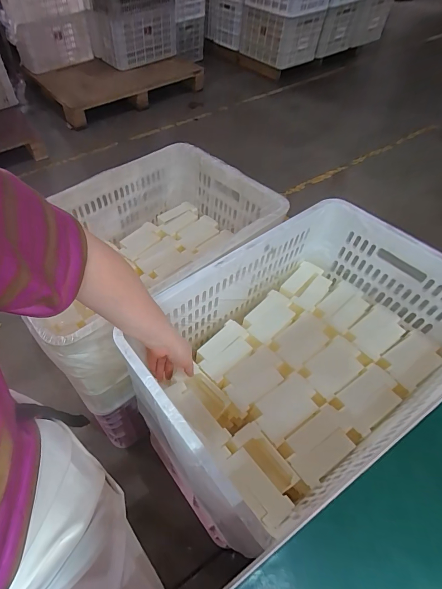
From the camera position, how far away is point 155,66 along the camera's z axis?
2385mm

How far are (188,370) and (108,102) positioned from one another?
222.9 cm

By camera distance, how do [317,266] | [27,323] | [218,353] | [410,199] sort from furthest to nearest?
[410,199] > [317,266] > [218,353] > [27,323]

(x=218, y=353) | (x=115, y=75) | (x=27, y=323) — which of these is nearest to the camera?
(x=27, y=323)

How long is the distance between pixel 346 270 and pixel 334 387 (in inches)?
11.03

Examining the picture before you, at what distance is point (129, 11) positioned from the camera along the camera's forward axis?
83.21 inches

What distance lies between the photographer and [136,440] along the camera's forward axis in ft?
2.977

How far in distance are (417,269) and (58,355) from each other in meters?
0.652

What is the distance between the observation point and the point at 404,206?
193.0cm

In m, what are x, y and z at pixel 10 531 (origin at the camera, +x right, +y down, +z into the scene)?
(-0.194, 0.219, 0.255)

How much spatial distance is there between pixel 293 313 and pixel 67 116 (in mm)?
2124

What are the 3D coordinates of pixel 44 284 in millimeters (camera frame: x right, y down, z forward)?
(-153, -8, 251)

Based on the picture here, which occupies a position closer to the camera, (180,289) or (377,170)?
(180,289)

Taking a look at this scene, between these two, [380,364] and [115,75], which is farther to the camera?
[115,75]

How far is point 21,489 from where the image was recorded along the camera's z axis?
284 millimetres

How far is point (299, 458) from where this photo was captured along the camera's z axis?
1.737ft

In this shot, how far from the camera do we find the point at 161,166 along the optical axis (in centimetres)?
83.3

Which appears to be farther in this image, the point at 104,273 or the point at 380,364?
the point at 380,364

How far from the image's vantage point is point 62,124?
2033 millimetres

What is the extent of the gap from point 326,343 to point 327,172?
1558 millimetres

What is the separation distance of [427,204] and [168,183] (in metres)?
1.534

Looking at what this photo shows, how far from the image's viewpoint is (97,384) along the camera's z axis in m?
0.569

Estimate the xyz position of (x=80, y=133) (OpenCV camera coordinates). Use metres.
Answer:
(-0.971, -1.088, 2.073)
